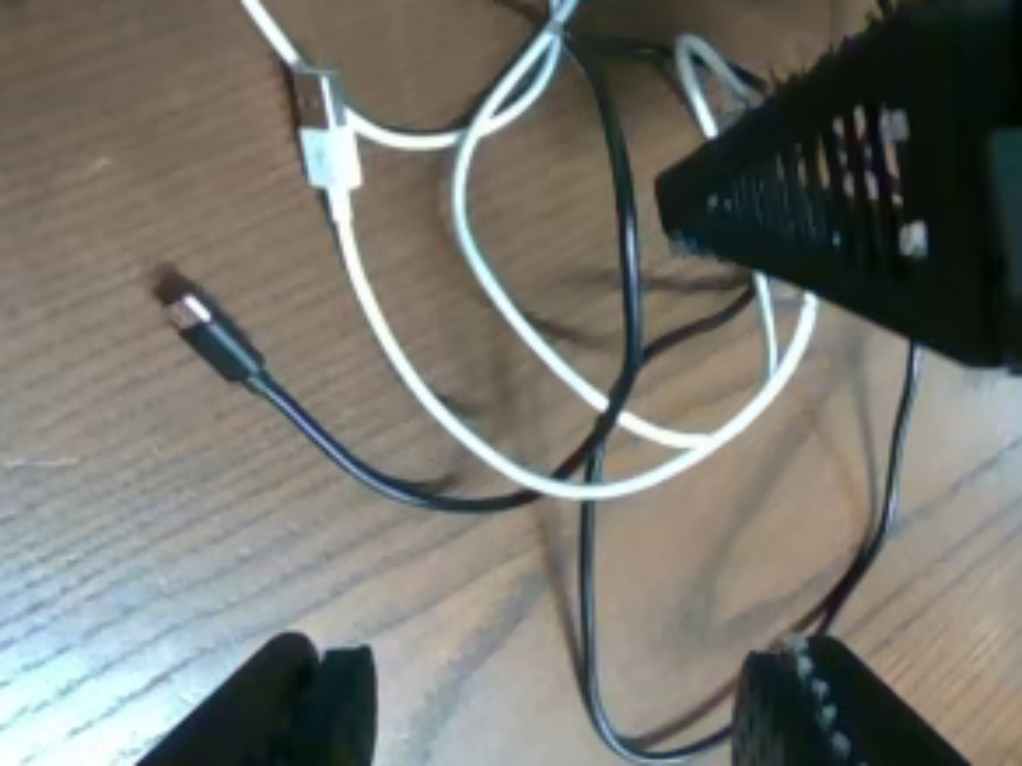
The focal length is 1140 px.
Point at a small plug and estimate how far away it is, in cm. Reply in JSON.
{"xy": [204, 327], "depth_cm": 24.1}
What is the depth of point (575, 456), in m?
0.290
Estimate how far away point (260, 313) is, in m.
0.249
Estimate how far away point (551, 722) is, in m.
0.286
